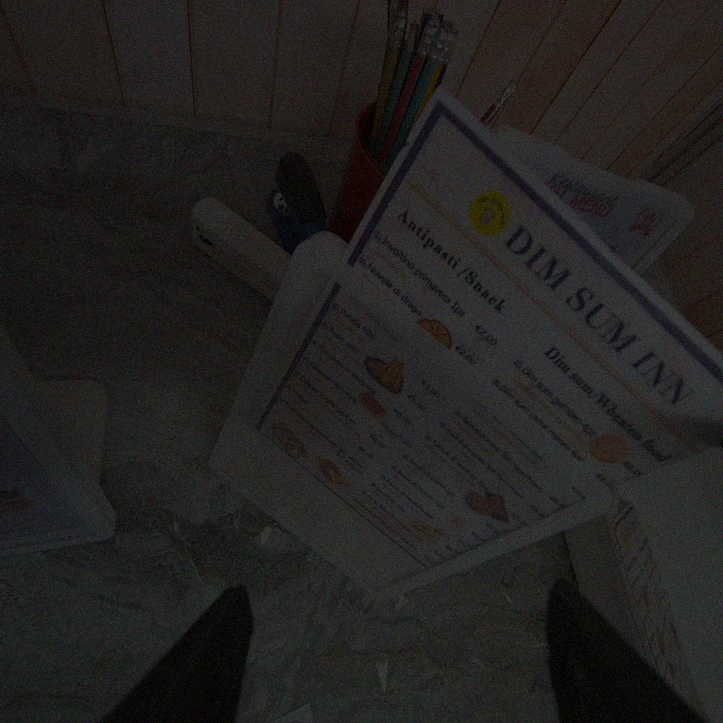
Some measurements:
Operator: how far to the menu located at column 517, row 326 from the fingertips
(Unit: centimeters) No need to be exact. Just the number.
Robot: 9
